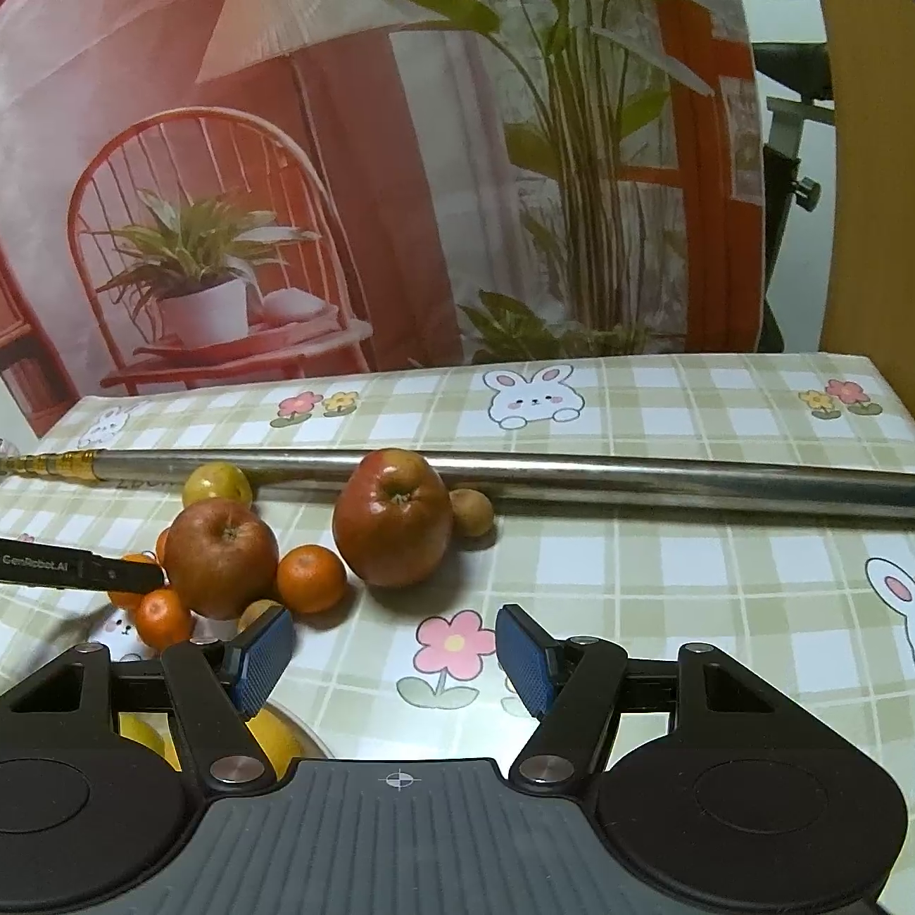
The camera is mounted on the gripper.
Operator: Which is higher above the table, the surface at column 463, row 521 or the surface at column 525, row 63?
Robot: surface at column 525, row 63
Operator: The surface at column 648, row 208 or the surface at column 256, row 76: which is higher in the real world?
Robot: surface at column 256, row 76
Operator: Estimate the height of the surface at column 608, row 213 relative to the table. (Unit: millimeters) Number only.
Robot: 79
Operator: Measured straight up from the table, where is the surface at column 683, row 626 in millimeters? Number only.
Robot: 0
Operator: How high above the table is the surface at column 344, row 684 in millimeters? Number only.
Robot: 0
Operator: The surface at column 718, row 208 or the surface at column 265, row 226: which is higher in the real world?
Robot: surface at column 265, row 226
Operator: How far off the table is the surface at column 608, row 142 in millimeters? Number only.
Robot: 165
